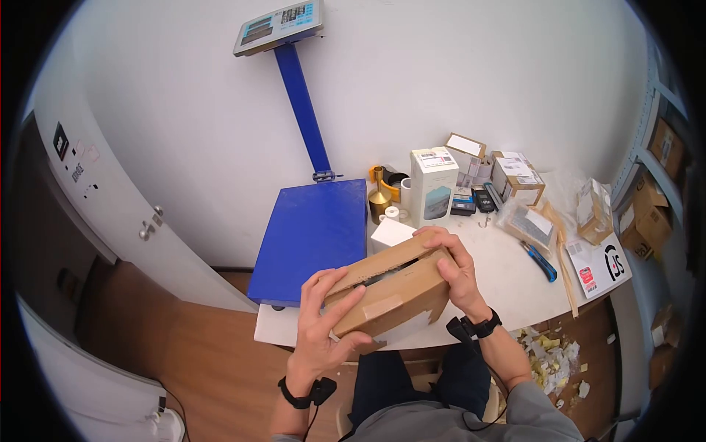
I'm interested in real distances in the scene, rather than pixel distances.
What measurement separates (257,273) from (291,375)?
0.311 m

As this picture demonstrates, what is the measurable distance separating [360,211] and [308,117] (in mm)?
320

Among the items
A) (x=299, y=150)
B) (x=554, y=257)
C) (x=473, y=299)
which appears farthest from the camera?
(x=299, y=150)

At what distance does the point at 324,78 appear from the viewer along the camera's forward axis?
21.61 inches

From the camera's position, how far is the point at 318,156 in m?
0.730

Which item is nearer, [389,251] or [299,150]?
[389,251]

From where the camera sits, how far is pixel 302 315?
0.292 m

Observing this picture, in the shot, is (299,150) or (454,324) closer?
(454,324)

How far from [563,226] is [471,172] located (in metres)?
0.387

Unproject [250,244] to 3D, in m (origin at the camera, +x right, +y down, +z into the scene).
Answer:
(-0.667, 0.157, 1.322)

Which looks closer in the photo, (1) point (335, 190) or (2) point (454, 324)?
(2) point (454, 324)

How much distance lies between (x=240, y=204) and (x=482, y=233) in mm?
1229

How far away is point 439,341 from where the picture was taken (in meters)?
0.449

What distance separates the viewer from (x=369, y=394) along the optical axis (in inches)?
22.26

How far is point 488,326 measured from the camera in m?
0.309

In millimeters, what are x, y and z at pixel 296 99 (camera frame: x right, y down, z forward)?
(-168, -341, 564)

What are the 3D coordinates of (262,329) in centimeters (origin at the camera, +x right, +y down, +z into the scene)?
(-25.0, 29.5, 52.3)

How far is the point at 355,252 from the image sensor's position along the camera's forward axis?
1.787ft

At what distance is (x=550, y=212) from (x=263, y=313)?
0.955 meters

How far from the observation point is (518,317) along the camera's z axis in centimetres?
43.3

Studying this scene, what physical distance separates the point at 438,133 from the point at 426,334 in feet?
2.125

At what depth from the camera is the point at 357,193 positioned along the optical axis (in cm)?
67.2

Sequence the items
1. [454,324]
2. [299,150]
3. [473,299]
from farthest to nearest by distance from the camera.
[299,150]
[454,324]
[473,299]
